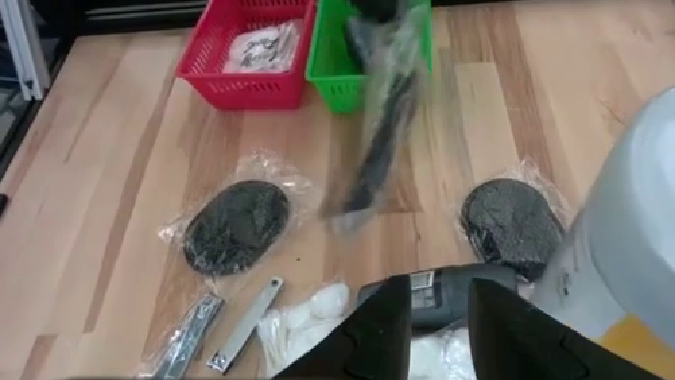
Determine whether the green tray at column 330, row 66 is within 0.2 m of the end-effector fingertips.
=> no
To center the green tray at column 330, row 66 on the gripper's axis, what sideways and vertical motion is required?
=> left 0.082 m, up 0.042 m
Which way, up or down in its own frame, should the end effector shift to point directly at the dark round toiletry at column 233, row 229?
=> down
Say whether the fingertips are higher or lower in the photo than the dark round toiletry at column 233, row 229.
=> lower
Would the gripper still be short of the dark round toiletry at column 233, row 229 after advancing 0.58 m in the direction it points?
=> no
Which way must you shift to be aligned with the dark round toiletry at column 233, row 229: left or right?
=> left
